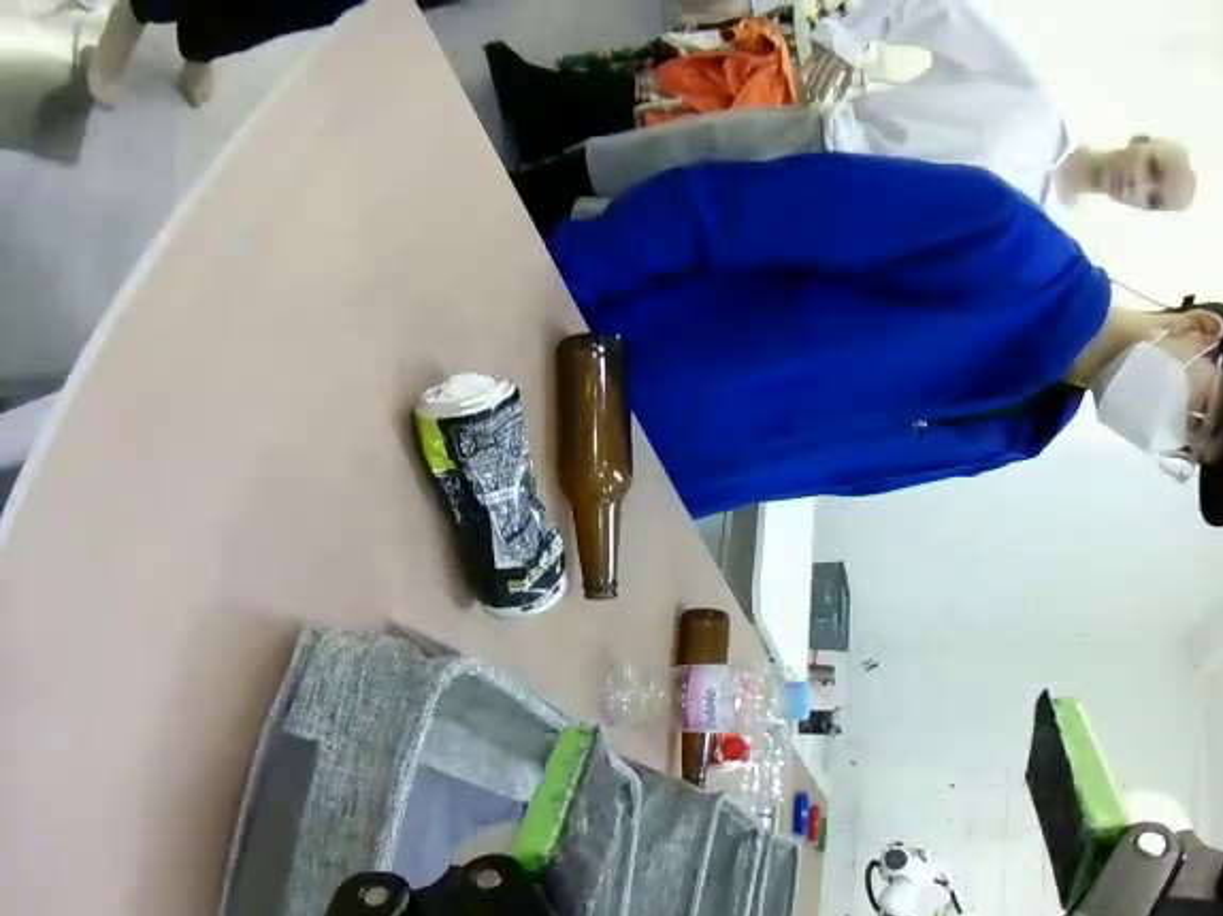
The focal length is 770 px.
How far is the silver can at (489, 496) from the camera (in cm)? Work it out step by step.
True size ~ 13.5 cm
Opposite edges: (455, 376), (523, 612)
Size in the image = sqrt((523 - 455)**2 + (612 - 376)**2) = 246 px
Depth = focal length * true size / size in the image = 770 * 13.5 / 246 = 42.3 cm
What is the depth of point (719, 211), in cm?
71.2
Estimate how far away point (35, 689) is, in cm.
18.2
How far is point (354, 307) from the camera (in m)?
0.347
